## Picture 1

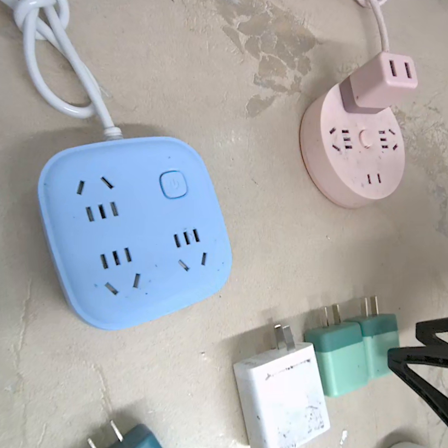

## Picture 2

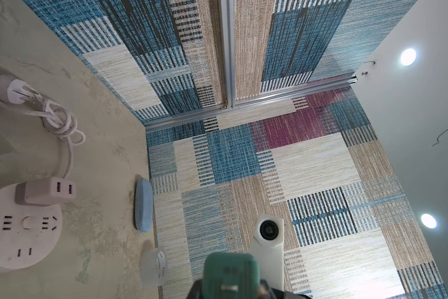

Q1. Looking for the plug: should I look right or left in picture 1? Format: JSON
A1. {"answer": "right"}

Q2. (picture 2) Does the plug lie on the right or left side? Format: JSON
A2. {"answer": "left"}

